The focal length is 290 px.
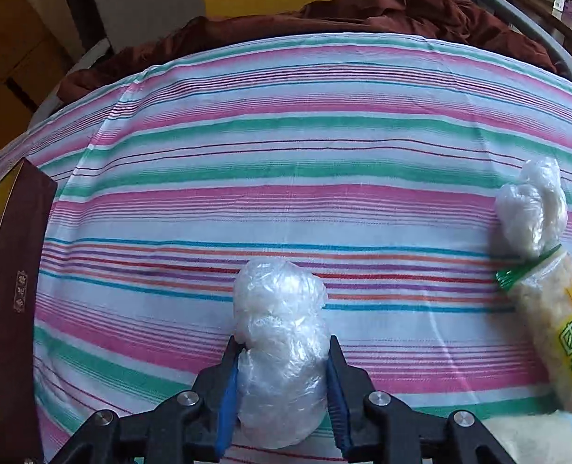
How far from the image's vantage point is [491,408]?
0.299 ft

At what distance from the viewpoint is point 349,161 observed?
171mm

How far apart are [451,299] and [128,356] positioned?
17.7 centimetres

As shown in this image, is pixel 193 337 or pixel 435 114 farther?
pixel 435 114

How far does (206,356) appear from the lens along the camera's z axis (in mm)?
129

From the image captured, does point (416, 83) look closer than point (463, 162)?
No

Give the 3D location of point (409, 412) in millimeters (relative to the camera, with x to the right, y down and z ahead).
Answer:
(35, 49, 63)

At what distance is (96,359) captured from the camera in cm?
13.6

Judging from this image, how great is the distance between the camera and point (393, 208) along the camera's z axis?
0.152 m

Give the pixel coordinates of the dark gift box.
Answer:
[16,311]

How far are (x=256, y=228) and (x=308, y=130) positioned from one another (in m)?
0.081

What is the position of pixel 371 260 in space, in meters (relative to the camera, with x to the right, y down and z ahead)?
(0.043, 0.014, 0.139)

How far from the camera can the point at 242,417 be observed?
0.289 ft

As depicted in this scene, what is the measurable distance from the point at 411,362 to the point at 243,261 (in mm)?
99

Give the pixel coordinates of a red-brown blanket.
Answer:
(382, 12)

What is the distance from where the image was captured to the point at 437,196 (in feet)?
0.492

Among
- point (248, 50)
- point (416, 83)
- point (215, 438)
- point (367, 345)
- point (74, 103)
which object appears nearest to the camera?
point (215, 438)

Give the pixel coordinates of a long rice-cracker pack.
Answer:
[569, 329]

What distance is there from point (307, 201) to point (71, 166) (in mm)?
263

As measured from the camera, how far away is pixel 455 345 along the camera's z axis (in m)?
0.111
